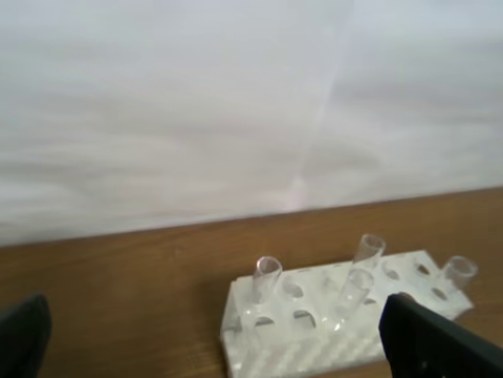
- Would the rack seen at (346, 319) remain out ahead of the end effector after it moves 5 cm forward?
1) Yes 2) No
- 1)
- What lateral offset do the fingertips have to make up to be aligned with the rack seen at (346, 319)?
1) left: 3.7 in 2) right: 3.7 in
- 2)
